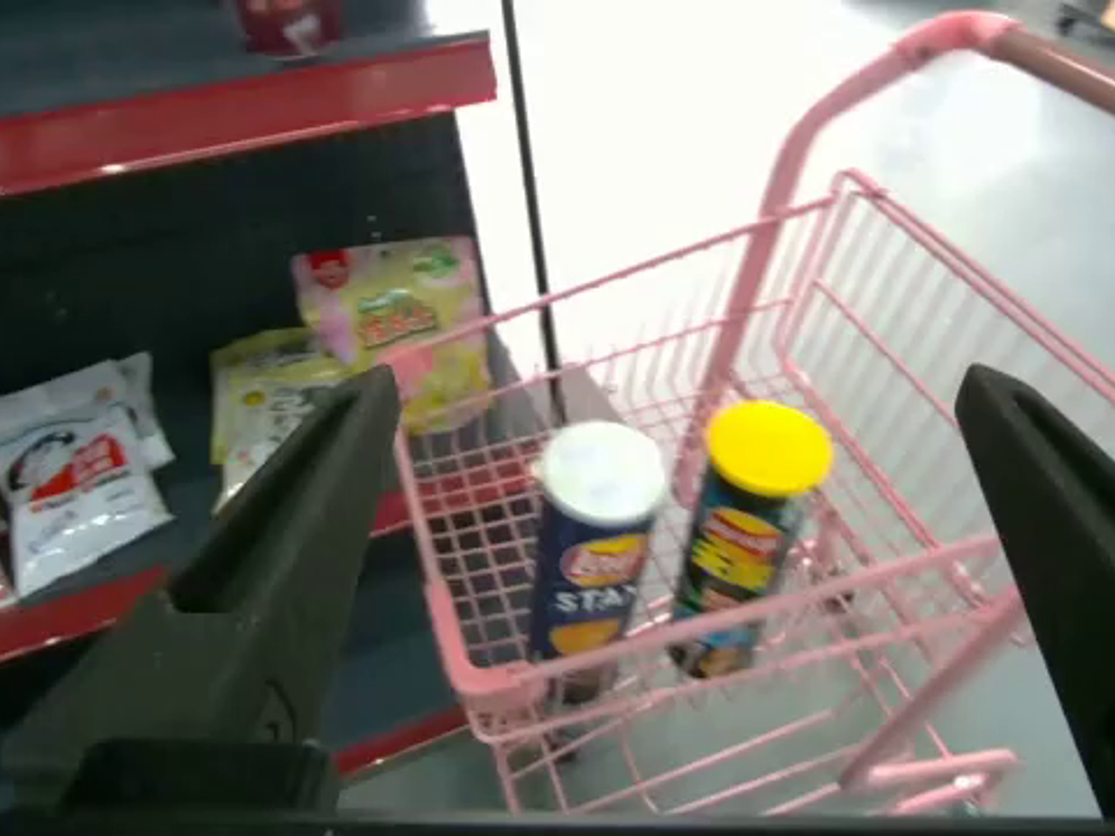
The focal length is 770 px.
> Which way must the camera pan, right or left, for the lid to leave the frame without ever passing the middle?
left
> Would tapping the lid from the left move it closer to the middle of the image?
no
